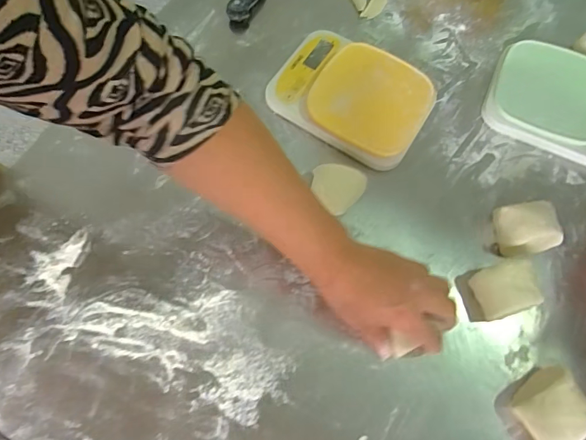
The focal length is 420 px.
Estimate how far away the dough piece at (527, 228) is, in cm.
48.7
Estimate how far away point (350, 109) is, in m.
0.54
